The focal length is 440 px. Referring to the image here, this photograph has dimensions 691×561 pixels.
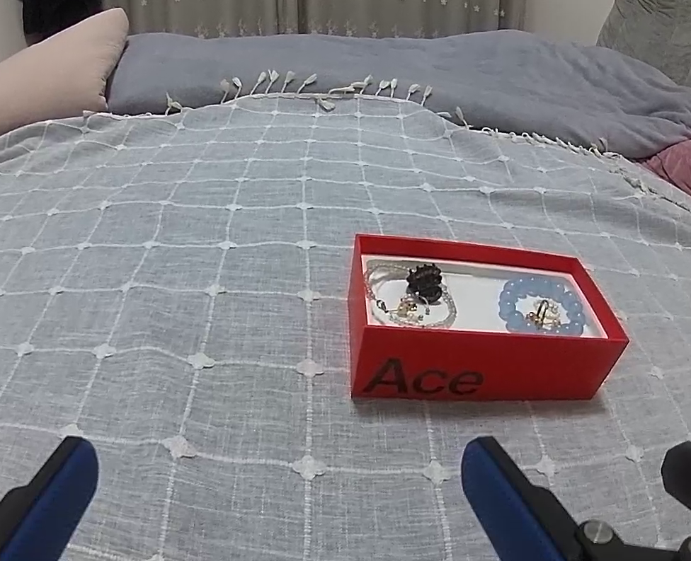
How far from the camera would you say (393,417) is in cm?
24.5

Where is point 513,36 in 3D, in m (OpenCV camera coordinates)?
(0.556, -0.771, 1.154)

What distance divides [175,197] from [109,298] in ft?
0.552

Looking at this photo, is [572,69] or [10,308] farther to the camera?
[572,69]

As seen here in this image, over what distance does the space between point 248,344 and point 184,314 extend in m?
0.057

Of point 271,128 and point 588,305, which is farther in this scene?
point 271,128

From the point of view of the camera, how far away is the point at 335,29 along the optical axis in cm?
199.1

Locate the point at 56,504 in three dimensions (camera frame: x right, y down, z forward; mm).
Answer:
(-59, 46, 67)

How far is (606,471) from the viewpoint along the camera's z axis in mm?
217

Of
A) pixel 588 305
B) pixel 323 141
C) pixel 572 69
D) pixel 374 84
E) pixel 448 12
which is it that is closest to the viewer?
pixel 588 305

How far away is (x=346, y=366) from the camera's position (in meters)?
0.274

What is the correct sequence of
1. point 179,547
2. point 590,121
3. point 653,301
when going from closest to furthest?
point 179,547, point 653,301, point 590,121

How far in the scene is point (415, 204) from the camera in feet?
1.512

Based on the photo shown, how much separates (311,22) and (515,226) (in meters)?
1.980

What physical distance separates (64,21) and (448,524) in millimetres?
2442

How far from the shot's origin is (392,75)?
30.19 inches

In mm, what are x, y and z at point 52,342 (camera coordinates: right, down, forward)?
(-210, 42, 262)

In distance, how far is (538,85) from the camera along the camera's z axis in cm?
96.7

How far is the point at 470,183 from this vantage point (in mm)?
518

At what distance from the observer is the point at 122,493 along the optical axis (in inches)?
7.21

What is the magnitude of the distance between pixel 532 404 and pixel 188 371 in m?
0.223

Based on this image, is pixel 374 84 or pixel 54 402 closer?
pixel 54 402

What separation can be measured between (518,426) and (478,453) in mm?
169
